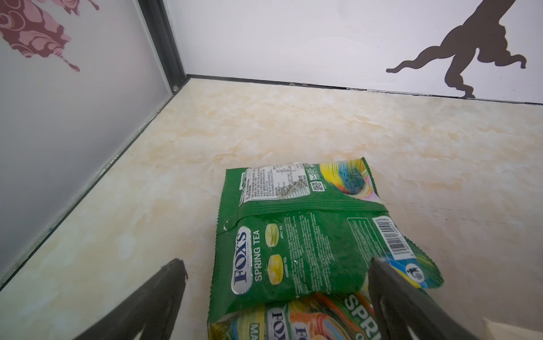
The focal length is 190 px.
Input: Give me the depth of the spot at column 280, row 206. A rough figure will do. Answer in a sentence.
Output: The camera is 17 centimeters from the spot at column 280, row 206.
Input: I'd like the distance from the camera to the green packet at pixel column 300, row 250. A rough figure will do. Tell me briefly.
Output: Somewhere near 14 centimeters.
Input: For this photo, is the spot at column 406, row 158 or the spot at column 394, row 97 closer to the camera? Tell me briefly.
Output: The spot at column 406, row 158, it seems.
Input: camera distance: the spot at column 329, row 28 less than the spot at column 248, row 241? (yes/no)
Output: No.
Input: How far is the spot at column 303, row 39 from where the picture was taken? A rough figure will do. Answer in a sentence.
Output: The depth is 37 centimeters.
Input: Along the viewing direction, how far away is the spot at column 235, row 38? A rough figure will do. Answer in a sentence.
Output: The depth is 39 centimeters.
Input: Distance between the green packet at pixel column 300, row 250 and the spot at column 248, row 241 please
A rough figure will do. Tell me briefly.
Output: Close to 4 centimeters.
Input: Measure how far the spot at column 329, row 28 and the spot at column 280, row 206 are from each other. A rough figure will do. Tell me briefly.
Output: Around 34 centimeters, point to point.
